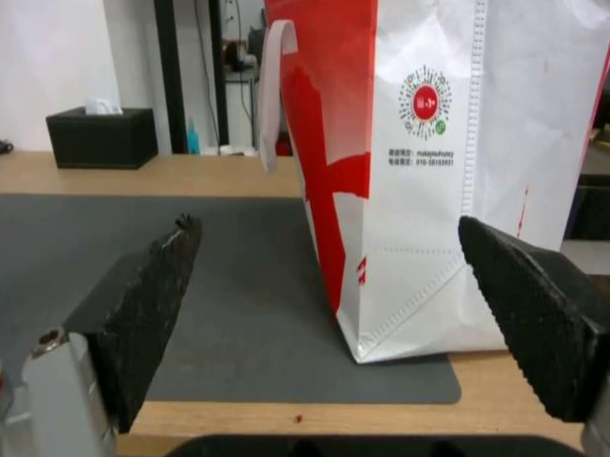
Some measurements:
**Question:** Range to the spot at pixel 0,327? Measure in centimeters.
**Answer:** ~37.9 cm

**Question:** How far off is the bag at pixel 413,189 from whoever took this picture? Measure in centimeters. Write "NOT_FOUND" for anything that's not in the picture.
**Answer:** ~28.2 cm

